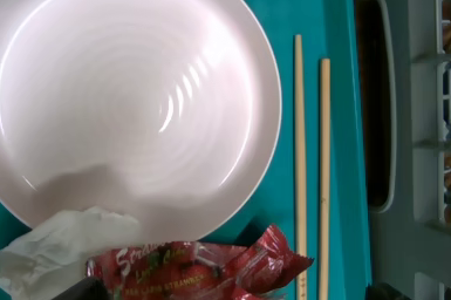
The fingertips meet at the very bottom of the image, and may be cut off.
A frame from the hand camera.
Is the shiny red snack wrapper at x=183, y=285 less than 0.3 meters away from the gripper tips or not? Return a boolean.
true
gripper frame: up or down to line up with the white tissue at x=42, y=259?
down
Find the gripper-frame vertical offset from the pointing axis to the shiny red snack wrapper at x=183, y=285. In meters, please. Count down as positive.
0.097
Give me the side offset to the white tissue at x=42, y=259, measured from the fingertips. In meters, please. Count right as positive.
-0.112
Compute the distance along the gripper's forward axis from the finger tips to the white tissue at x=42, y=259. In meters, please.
0.100
